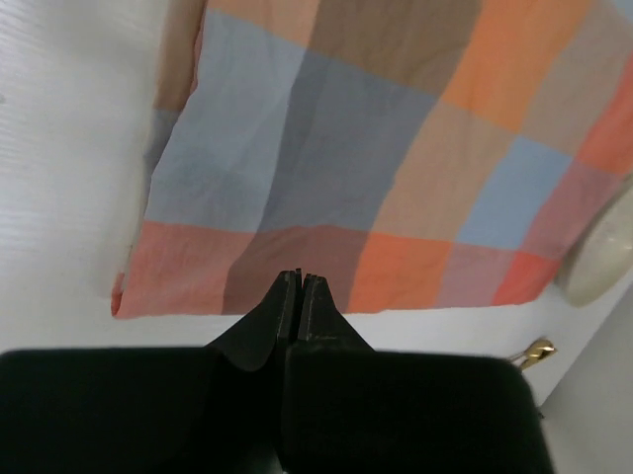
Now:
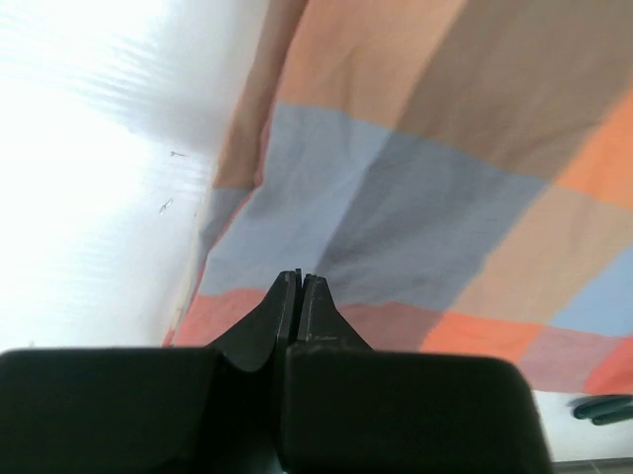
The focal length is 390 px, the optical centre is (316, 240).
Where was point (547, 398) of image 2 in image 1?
hidden
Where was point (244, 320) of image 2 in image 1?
on the gripper
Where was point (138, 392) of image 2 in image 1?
on the gripper
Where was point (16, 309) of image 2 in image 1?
hidden
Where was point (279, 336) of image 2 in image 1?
on the gripper
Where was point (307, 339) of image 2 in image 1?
on the gripper
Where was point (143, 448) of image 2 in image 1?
on the gripper
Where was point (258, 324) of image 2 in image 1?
on the gripper
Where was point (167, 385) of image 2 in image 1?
on the gripper
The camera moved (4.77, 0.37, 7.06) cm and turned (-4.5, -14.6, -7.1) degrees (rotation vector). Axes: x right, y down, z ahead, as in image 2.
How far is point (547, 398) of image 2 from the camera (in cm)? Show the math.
Same point in image 1: hidden, so can't triangulate
Depth by eye ≈ 38.3 cm
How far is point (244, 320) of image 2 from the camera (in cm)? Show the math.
Same point in image 1: it moves with the camera, so can't triangulate
Depth by eye ≈ 9.8 cm
